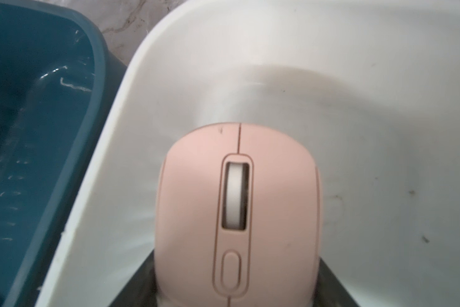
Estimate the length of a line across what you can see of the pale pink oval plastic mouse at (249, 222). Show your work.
True span ≈ 5.3 cm
Edge pixels: (156, 222), (320, 222)
Span in pixels = 320 - 156 = 164 px
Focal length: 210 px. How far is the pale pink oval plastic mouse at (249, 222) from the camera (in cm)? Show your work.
Depth = focal length * true span / span in pixels = 210 * 5.3 / 164 = 6.8 cm
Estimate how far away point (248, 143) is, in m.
0.072
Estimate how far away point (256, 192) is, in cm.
6.8
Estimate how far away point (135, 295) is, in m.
0.069
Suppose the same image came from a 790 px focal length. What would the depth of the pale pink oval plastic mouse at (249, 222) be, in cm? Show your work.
Depth = focal length * true span / span in pixels = 790 * 5.3 / 164 = 25.5 cm
